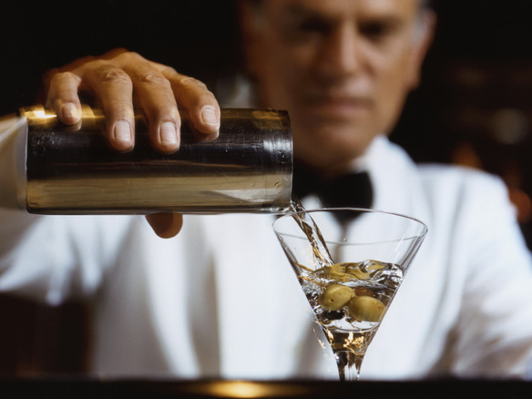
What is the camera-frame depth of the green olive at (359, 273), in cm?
61.9
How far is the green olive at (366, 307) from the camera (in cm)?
61.0
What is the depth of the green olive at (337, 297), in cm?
60.2
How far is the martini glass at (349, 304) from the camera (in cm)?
66.4
